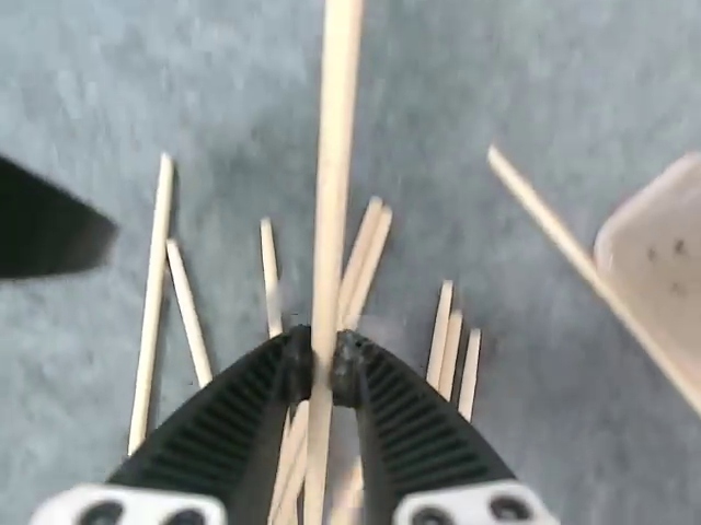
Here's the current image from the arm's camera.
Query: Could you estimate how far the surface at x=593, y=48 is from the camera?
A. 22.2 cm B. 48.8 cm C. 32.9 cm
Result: A
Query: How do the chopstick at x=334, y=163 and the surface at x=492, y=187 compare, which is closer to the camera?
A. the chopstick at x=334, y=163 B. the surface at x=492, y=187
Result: A
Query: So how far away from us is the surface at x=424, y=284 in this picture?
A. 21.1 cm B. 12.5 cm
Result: A
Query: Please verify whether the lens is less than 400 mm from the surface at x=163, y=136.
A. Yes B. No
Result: A
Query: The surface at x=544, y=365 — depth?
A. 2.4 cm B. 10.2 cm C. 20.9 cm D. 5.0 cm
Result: C
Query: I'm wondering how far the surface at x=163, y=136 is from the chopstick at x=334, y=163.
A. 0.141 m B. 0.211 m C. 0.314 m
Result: A
